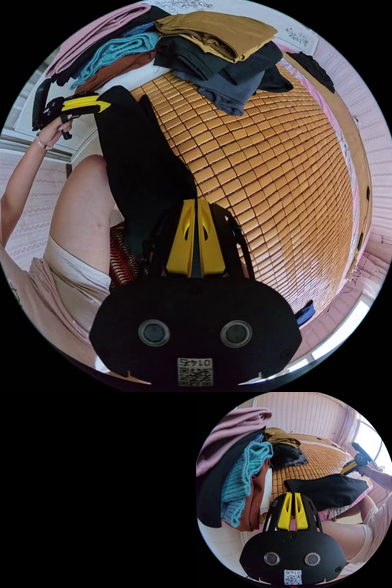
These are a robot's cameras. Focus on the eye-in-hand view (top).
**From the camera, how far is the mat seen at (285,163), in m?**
0.265

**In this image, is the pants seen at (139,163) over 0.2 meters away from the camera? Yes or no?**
yes

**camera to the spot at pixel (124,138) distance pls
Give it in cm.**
25.8

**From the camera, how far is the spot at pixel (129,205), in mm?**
271

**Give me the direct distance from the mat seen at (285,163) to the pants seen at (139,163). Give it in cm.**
40.9

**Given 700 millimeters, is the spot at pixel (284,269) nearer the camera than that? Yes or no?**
yes

